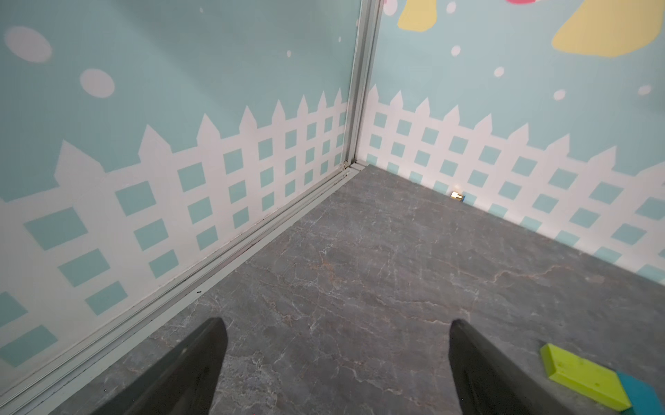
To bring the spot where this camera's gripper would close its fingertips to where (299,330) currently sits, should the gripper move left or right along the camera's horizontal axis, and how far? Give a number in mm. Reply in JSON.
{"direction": "left", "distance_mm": 38}

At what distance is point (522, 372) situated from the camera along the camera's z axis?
6.7 centimetres

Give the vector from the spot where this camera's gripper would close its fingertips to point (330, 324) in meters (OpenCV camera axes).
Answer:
(-0.005, 0.074, 0.154)

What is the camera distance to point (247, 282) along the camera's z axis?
277 millimetres

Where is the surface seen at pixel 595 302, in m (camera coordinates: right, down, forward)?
(0.355, 0.129, 0.316)

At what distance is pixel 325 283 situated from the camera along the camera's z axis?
28.9cm

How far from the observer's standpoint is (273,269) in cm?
29.5

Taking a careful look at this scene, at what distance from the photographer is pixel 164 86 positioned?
0.742 ft

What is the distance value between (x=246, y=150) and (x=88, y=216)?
180 millimetres

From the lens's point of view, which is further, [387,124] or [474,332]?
[387,124]

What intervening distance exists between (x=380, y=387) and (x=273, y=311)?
126 millimetres

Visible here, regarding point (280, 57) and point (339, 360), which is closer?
point (339, 360)

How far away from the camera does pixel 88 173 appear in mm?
203

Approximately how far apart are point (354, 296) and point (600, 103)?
0.46 m

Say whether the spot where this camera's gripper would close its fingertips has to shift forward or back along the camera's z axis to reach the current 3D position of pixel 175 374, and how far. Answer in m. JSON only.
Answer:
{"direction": "back", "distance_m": 0.026}

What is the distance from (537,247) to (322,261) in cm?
36.4

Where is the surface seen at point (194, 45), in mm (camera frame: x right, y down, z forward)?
(-143, -149, 235)

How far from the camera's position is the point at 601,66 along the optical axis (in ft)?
1.10

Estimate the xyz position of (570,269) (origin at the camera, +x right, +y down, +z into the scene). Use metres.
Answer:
(0.364, 0.100, 0.359)

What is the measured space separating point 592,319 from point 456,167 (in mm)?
295

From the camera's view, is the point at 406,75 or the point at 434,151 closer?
the point at 406,75

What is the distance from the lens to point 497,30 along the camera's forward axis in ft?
1.23

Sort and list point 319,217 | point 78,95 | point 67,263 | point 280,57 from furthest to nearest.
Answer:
point 319,217 → point 280,57 → point 67,263 → point 78,95

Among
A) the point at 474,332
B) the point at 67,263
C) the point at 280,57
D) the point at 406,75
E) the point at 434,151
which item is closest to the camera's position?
the point at 474,332

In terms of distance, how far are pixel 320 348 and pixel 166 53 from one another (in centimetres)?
30.5

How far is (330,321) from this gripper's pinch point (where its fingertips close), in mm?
172

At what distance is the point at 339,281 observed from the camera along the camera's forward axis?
29.4 centimetres
